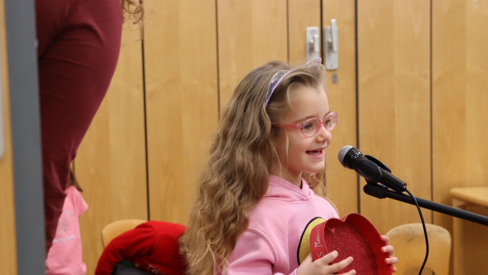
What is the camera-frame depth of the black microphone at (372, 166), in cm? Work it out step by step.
Edge pixels: (339, 150), (405, 190)
Real span across the line of sight ≈ 14.0 cm
Span in the image = sqrt((405 - 339)^2 + (190 - 150)^2) = 77 px
Focal length ≈ 1250 px
Distance = focal length * real span / span in the image = 1250 * 14.0 / 77 = 227.3 cm
